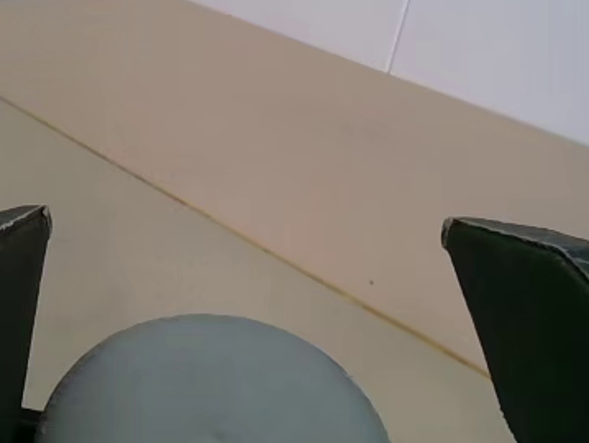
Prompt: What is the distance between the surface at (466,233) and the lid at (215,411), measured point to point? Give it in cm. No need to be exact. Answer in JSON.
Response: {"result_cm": 5}

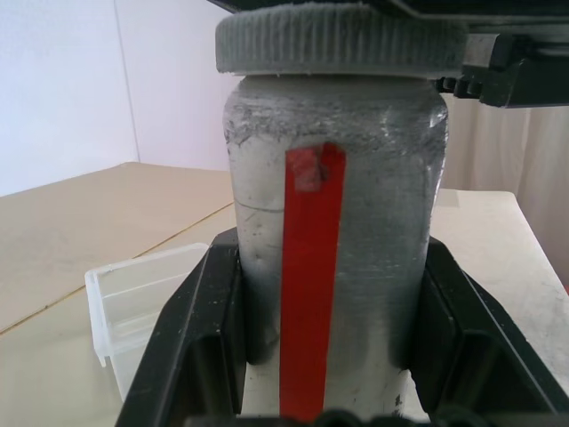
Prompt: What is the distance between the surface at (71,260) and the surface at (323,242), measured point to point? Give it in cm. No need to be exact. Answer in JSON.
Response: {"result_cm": 40}

